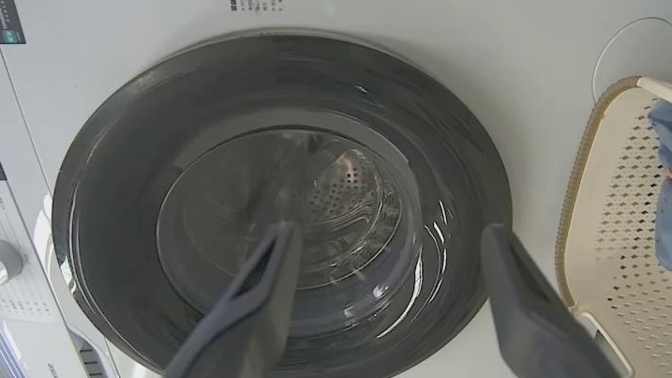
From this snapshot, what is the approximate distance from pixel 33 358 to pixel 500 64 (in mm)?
627

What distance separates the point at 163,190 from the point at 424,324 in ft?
1.10

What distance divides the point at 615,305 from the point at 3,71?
652 millimetres

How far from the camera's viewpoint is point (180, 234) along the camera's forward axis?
524 millimetres

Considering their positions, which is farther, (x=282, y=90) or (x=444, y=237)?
(x=444, y=237)

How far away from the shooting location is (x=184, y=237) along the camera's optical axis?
1.739 ft

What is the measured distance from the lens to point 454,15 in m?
0.41

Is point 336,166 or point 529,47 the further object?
point 336,166

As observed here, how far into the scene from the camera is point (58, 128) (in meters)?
0.44

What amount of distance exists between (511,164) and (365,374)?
12.62 inches

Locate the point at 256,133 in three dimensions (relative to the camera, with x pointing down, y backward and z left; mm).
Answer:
(-52, -437, 75)

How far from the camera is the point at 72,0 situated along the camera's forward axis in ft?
1.24

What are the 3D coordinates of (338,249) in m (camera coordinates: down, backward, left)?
(0.077, -0.595, -0.003)

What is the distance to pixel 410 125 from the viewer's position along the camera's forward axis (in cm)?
42.3

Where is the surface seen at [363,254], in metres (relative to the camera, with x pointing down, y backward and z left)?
(0.083, -0.590, -0.034)

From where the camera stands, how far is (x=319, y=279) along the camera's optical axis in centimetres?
60.8

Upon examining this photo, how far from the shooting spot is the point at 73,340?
1.861 feet

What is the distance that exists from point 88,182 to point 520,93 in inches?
16.39

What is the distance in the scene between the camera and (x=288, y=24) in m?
0.40

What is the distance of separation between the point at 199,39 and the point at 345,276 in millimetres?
338
